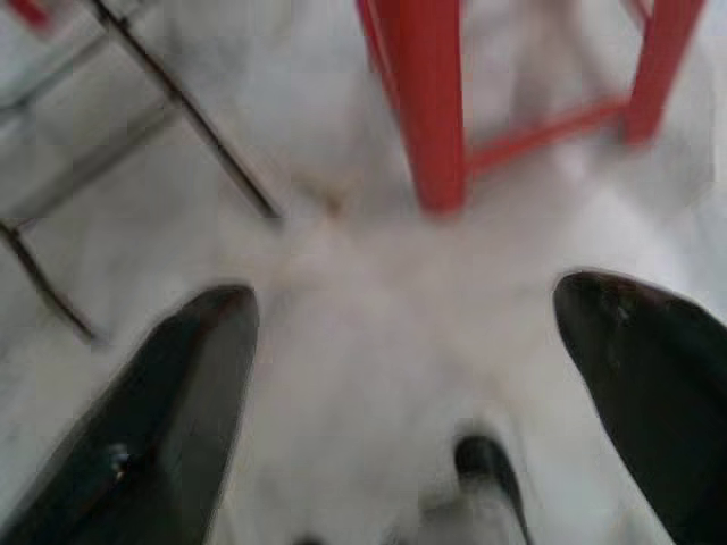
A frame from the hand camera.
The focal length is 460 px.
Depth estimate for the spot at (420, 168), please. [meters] 0.534 meters
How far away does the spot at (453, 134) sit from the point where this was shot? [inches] 18.7 inches
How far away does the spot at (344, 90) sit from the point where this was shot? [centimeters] 79.7 centimeters
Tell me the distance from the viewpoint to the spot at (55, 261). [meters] 0.911 meters
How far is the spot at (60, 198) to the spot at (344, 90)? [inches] 24.1 inches
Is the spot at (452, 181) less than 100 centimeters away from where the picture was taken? yes
